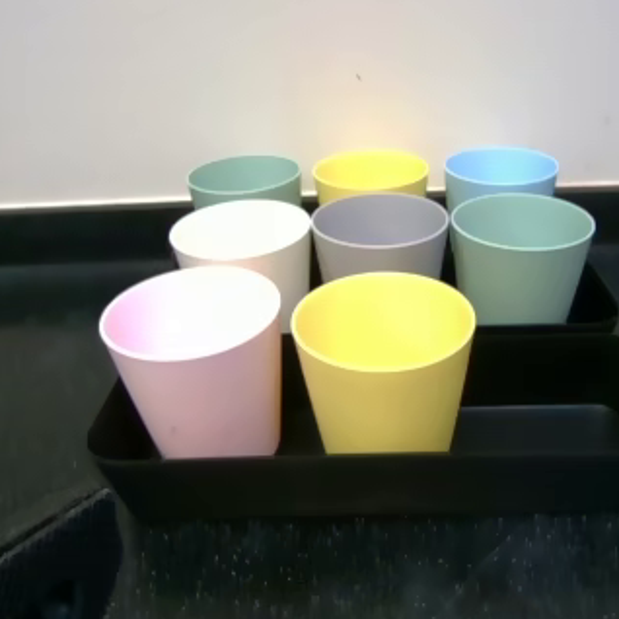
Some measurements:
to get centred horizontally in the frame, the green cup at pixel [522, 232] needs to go left.
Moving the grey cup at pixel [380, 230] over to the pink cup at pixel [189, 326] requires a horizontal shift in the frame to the left.
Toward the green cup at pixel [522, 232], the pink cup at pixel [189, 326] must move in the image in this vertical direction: up.
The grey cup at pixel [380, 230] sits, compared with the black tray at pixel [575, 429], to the left in the photo.
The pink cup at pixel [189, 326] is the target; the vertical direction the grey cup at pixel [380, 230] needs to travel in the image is down.
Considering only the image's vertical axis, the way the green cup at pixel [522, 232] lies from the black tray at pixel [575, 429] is up.
